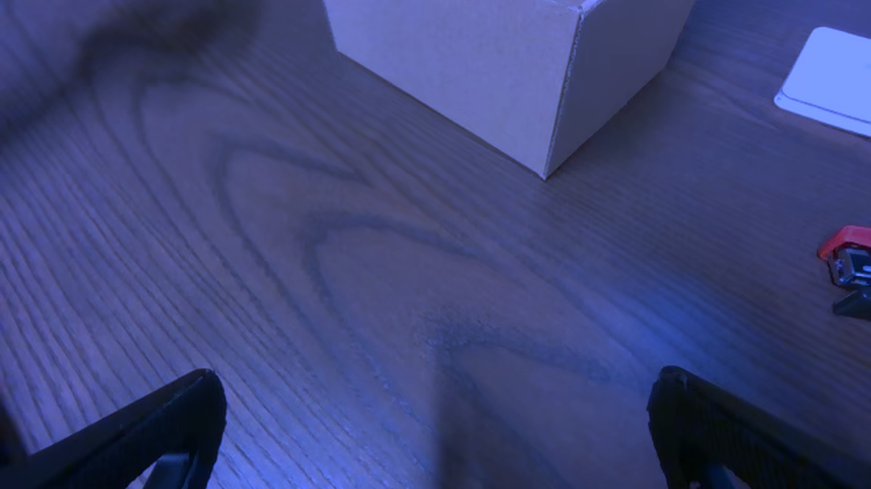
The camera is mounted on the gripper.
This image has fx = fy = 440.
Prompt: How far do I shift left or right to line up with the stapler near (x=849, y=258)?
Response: Right by 0.187 m

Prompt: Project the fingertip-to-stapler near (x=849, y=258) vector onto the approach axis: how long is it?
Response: 0.105 m

